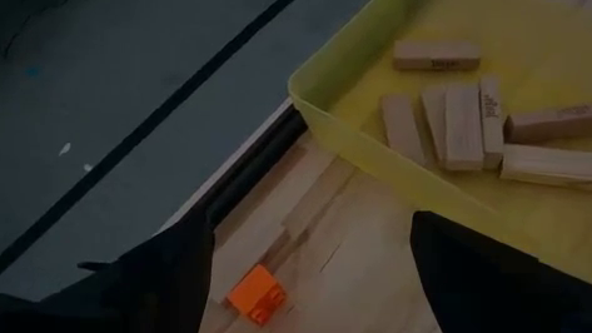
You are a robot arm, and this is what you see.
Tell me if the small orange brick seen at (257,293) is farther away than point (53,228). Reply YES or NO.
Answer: NO.
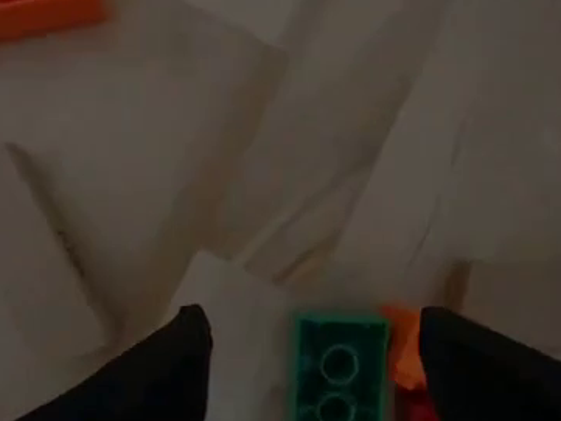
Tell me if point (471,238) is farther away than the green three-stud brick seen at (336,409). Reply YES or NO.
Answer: YES.
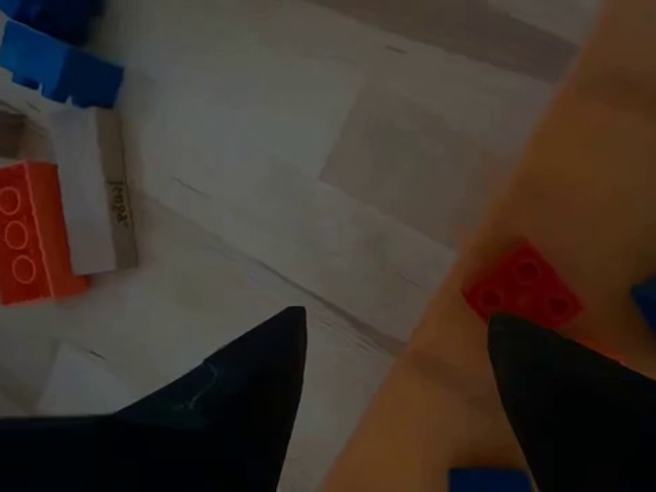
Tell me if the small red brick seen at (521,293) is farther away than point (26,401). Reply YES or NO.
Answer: NO.
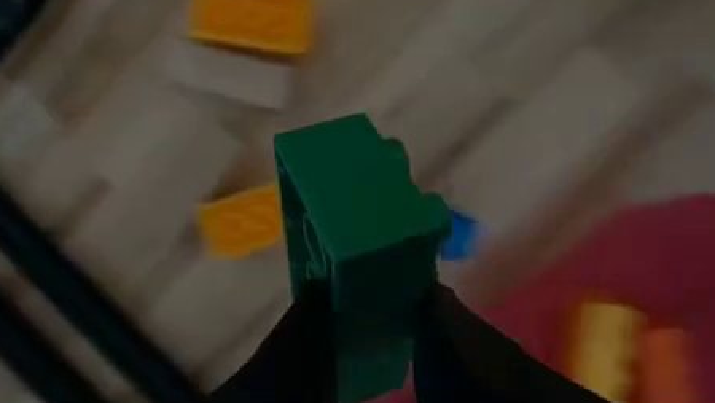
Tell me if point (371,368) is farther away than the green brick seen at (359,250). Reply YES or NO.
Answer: YES.
